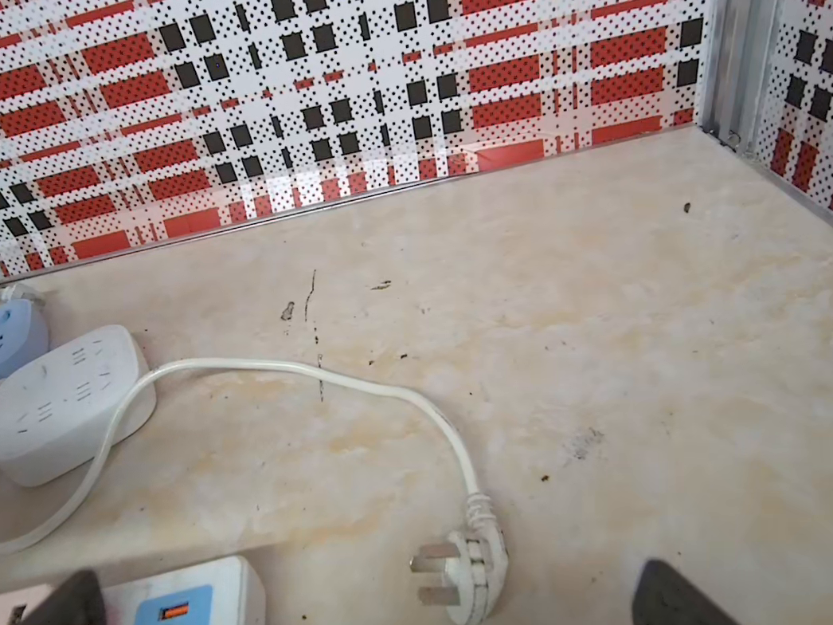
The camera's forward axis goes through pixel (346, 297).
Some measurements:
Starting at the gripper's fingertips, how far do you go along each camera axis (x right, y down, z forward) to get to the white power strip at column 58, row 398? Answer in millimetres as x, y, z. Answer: -198, 13, 256
